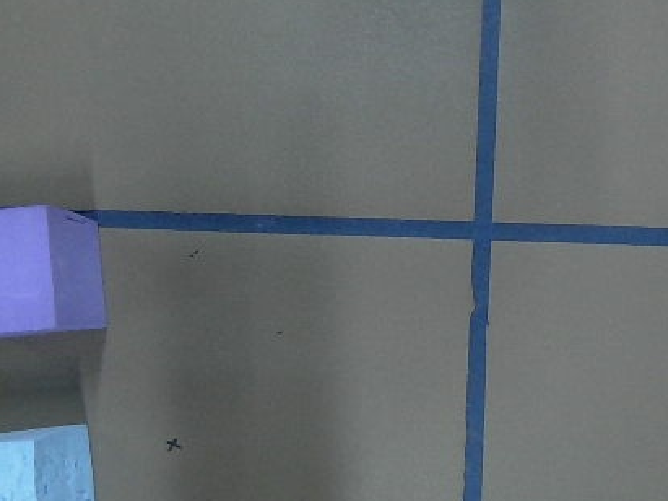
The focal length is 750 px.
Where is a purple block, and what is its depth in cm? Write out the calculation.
Position in the image: (15, 270)
Opposite edges: (10, 209), (21, 334)
Size in pixels = √((21 - 10)² + (334 - 209)²) = 125 px
Actual size ≈ 6.0 cm
Depth = focal length · actual size / size in pixels = 750 · 6.0 / 125 = 36.0 cm
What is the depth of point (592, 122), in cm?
41.1
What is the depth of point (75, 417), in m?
0.41
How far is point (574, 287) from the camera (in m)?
0.41
